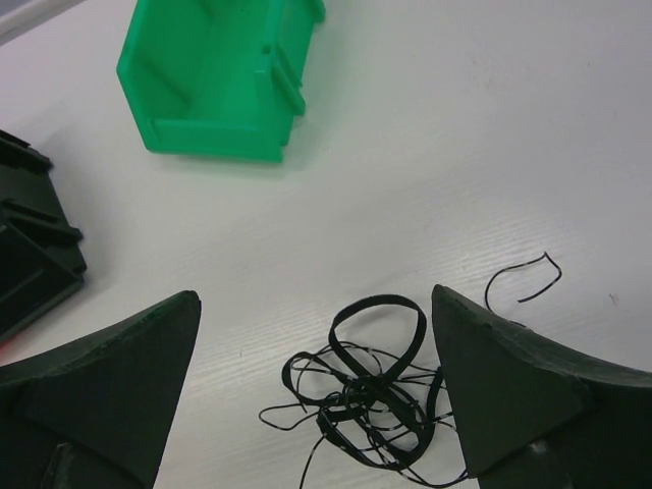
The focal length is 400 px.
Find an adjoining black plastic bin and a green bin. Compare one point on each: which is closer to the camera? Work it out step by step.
Adjoining black plastic bin: at (42, 260), depth ≈ 30.4 cm
Green bin: at (211, 68), depth ≈ 36.0 cm
Comparison: 30.4 < 36.0
Answer: adjoining black plastic bin
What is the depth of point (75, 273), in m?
0.323
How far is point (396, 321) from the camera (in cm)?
27.9
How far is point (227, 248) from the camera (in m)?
0.323
